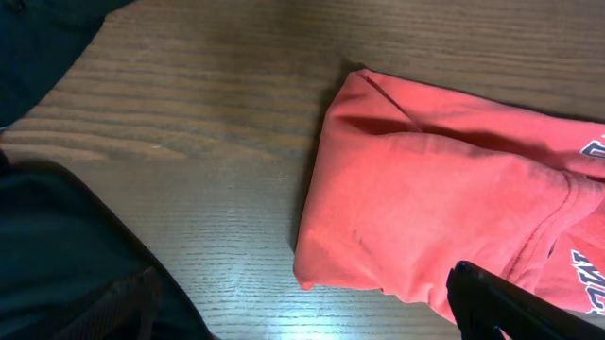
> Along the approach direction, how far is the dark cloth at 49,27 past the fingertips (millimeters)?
About 176 mm.
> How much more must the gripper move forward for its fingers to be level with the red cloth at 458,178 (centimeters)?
Roughly 13.3 cm ahead of the tips.
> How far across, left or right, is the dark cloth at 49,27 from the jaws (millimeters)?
Best guess: 188 mm left.
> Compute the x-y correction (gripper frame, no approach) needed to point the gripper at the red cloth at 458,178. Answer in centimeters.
You'd move 11.6 cm right and 3.4 cm down.
